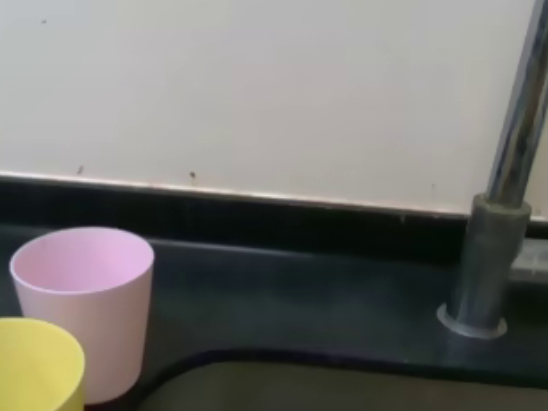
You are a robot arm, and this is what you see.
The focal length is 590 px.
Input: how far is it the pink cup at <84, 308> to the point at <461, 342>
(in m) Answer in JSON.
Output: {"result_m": 0.247}
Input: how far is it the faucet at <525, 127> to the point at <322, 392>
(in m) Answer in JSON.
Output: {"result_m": 0.202}
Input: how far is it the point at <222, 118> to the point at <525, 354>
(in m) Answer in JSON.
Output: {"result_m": 0.284}
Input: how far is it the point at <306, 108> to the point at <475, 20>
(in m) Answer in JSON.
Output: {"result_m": 0.140}
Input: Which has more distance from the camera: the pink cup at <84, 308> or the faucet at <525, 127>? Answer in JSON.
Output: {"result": "faucet"}
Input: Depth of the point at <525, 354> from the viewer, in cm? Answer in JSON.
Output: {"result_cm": 38.3}
